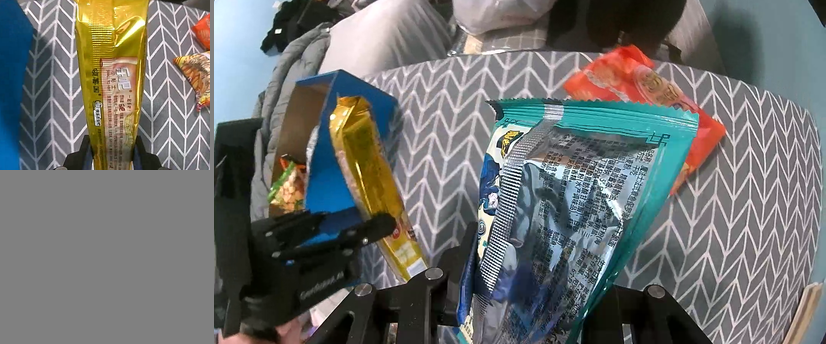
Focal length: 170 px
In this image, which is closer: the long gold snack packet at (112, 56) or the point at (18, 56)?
the long gold snack packet at (112, 56)
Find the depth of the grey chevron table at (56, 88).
about 22 centimeters
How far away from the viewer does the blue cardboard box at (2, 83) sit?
about 15 centimeters
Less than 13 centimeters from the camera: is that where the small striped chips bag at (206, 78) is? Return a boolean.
false
